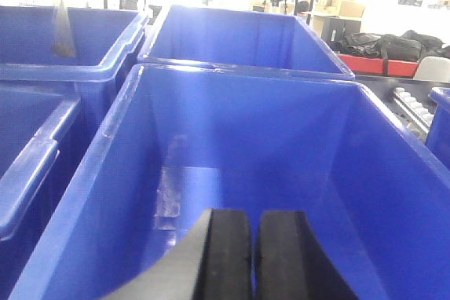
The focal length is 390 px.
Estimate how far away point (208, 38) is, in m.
1.008
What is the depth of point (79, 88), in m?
0.463
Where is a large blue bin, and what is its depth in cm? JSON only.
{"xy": [276, 45], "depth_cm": 102.6}
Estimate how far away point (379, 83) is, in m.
1.148
